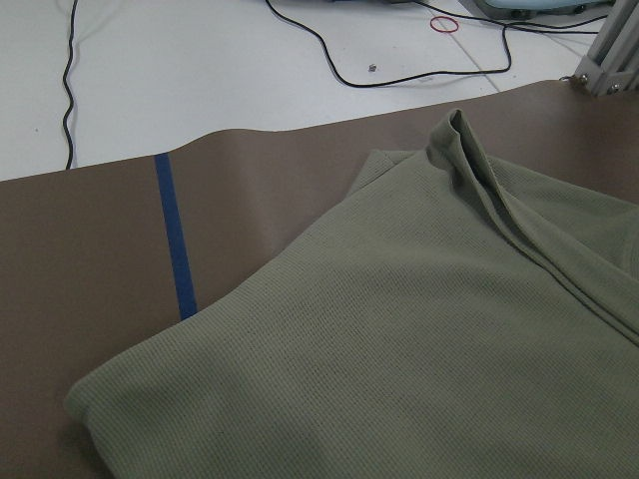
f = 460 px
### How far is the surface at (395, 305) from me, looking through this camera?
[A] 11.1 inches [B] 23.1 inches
[A]

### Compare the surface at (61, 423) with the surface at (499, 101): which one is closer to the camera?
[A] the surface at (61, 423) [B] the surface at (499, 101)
[A]

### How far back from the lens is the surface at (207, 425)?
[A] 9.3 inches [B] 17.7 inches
[A]

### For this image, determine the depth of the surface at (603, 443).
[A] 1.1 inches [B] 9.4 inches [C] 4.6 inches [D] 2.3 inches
[B]

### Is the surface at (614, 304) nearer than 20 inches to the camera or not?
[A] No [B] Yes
[B]

